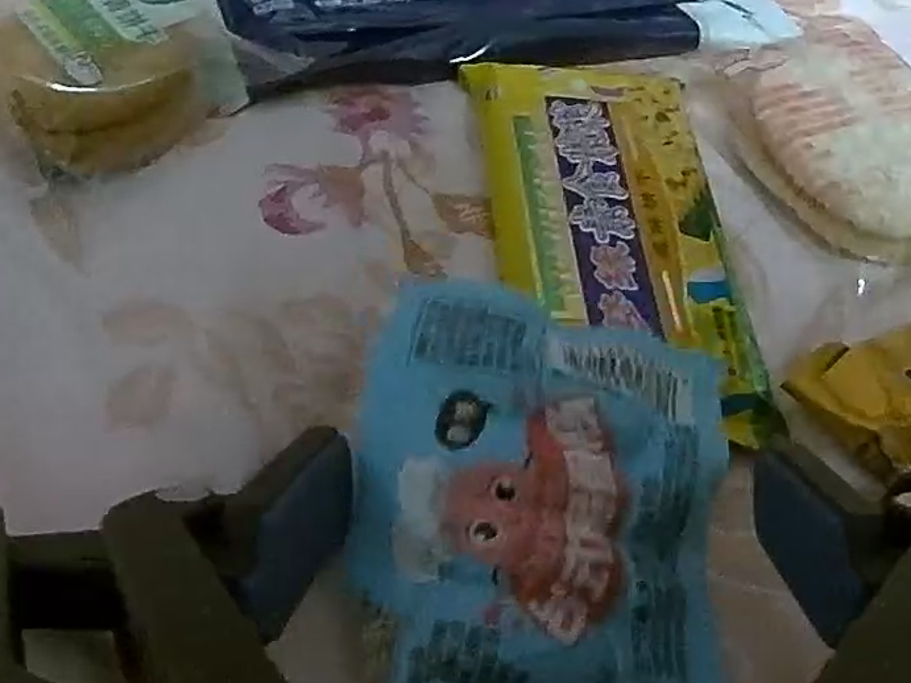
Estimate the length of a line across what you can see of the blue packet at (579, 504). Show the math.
True size ≈ 5.2 cm
Edges: (355, 504), (711, 504)
Apparent size = 711 - 355 = 356 px
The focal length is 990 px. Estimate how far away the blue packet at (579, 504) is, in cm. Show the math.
Depth = focal length × true size / apparent size = 990 × 5.2 / 356 = 14.5 cm
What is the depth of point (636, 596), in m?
0.130
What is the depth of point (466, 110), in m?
0.237
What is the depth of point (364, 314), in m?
0.184
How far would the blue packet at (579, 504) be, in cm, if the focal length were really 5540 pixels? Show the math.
Depth = focal length × true size / apparent size = 5540 × 5.2 / 356 = 80.9 cm
